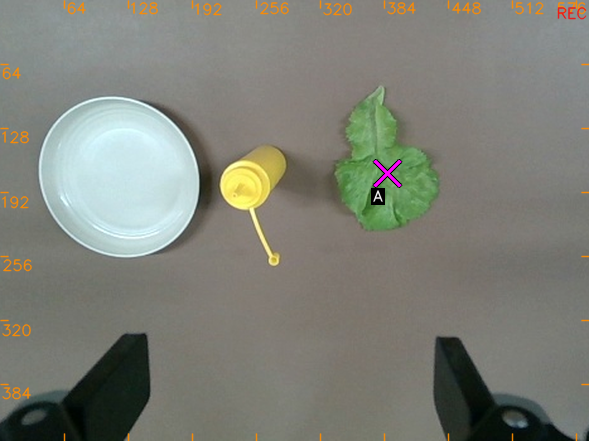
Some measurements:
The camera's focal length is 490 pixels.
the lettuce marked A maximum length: 5.6 inches
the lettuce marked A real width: 3.8 inches
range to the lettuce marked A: 22.7 inches
